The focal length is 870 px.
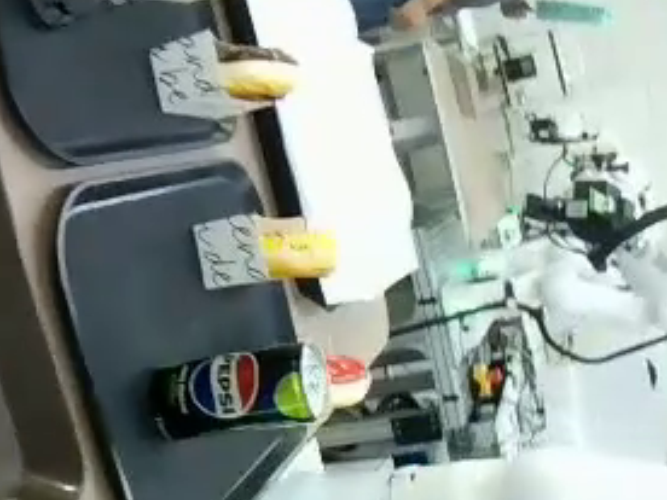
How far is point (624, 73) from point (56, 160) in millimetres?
4574

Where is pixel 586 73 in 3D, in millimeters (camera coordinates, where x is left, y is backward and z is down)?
(-1377, -4632, -998)

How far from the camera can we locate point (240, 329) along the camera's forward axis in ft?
2.366

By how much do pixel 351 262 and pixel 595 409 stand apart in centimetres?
336.2

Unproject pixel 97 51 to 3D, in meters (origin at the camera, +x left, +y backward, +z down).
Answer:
(0.162, -0.587, -0.142)

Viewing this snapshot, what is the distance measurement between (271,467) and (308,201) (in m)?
0.266

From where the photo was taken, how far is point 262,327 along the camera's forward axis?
30.20 inches

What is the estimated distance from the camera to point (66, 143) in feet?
1.731

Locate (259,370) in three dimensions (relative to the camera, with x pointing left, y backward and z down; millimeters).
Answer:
(47, -549, 76)

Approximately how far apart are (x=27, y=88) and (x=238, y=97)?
234 millimetres

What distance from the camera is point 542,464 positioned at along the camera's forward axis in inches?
43.12

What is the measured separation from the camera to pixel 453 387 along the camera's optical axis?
3141 mm

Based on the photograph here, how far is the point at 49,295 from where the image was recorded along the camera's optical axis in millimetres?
485

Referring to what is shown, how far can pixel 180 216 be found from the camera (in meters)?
0.657

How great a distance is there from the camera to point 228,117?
77.2 cm

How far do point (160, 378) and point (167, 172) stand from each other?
0.558 feet

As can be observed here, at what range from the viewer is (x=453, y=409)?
3.120 meters
